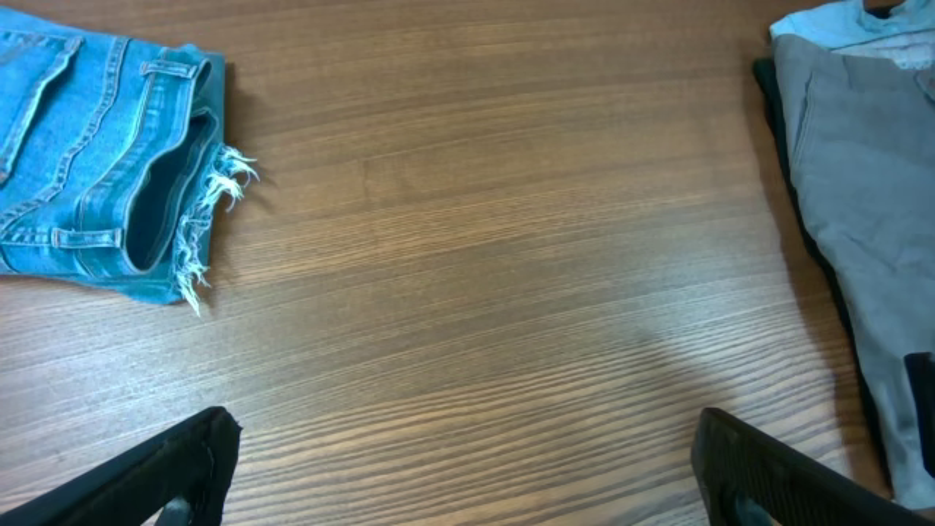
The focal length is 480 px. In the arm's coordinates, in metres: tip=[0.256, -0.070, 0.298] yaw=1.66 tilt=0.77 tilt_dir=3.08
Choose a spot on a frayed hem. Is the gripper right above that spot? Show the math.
Frayed hem: at (228, 165)
Going straight down, the gripper lands at: (411, 416)
Error right in the image ≈ -0.163 m
Error up in the image ≈ 0.197 m
Image right, in the arm's axes = (cos(yaw), sin(yaw)) = (cos(1.66), sin(1.66)) = (-0.089, 0.996)
Image up, in the arm's axes = (-sin(yaw), cos(yaw)) = (-0.996, -0.089)
Move = error right · image right + error up · image up = -0.163 · (-0.089, 0.996) + 0.197 · (-0.996, -0.089) = (-0.182, -0.180) m
Goal = tip + move = (0.256, -0.070) + (-0.182, -0.180) = (0.074, -0.250) m
Distance to move = √((-0.182)² + (-0.180)²) = 0.256 m
Lined up (within 0.02 m)? 0.256 ≥ 0.02, so no
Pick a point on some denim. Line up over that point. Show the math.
Denim: at (121, 167)
Going straight down, the gripper lands at: (411, 416)
Error right in the image ≈ -0.222 m
Error up in the image ≈ 0.170 m
Image right, in the arm's axes = (cos(yaw), sin(yaw)) = (cos(1.66), sin(1.66)) = (-0.089, 0.996)
Image up, in the arm's axes = (-sin(yaw), cos(yaw)) = (-0.996, -0.089)
Move = error right · image right + error up · image up = -0.222 · (-0.089, 0.996) + 0.170 · (-0.996, -0.089) = (-0.150, -0.236) m
Goal = tip + move = (0.256, -0.070) + (-0.150, -0.236) = (0.106, -0.306) m
Distance to move = √((-0.150)² + (-0.236)²) = 0.280 m
Lined up to begin with (within 0.02 m)? 0.280 ≥ 0.02, so no
